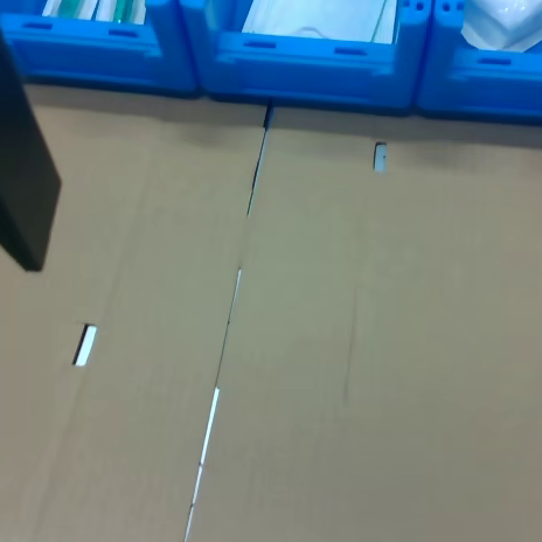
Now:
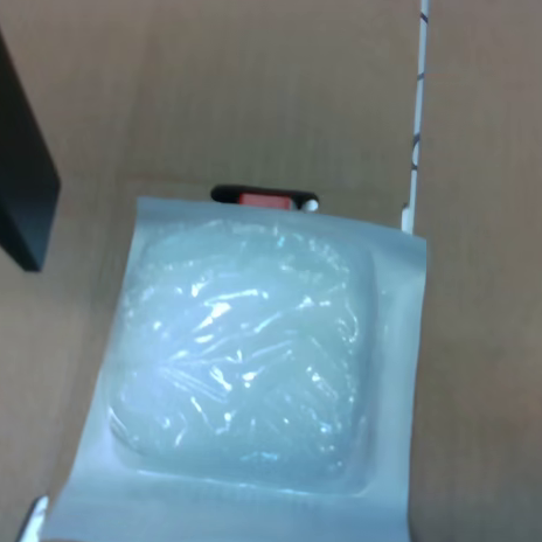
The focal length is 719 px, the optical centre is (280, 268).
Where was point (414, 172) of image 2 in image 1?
out of view
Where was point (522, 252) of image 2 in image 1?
out of view
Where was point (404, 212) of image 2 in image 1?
out of view
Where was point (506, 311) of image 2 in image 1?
out of view
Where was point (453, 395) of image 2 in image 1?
out of view
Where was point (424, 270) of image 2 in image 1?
out of view
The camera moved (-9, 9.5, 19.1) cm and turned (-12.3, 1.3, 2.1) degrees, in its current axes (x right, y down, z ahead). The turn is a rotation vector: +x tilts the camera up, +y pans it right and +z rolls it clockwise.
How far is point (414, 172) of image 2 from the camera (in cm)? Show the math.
Same point in image 1: out of view, so can't triangulate
Estimated depth ≈ 18.8 cm
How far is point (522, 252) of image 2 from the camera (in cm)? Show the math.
Same point in image 1: out of view, so can't triangulate
Estimated depth ≈ 17.9 cm
